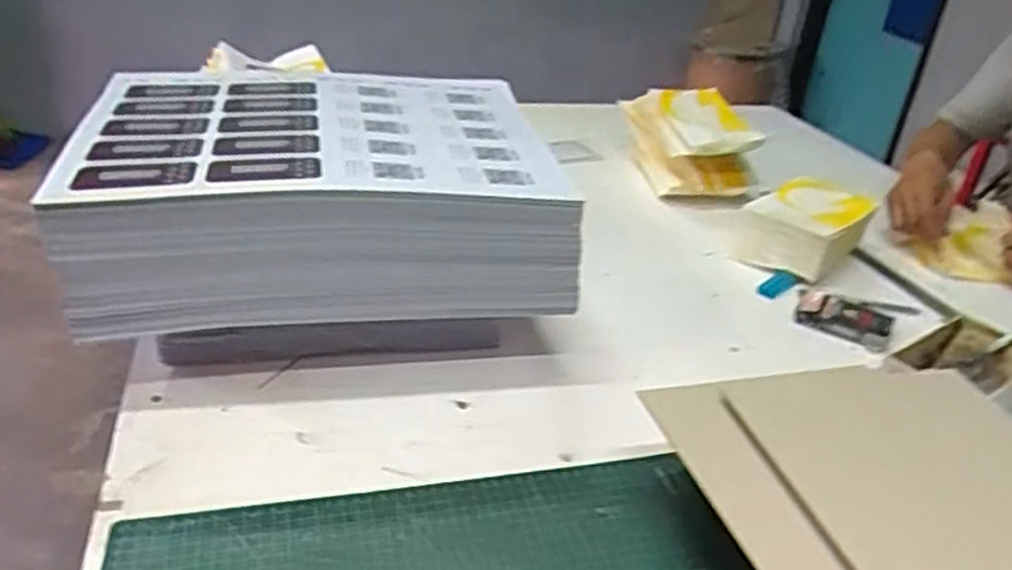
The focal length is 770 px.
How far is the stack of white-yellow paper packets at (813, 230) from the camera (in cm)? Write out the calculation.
Endpoints: (739, 210), (858, 244)
Real span ~ 15.3 cm
Span in the image = sqrt((858 - 739)**2 + (244 - 210)**2) = 124 px
Distance from the camera = focal length * real span / span in the image = 770 * 15.3 / 124 = 95.0 cm
